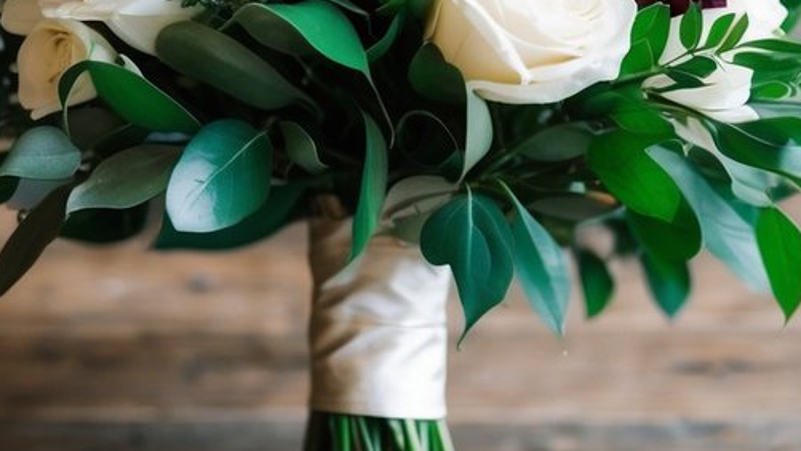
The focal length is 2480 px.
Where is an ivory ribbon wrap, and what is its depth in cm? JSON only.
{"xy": [378, 328], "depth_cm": 99.1}
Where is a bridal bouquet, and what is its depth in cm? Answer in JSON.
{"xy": [387, 8], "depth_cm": 89.5}
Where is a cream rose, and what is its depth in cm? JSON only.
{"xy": [531, 2], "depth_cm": 87.2}
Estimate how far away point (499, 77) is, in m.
0.886
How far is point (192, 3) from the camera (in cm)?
90.9
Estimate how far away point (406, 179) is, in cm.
95.3
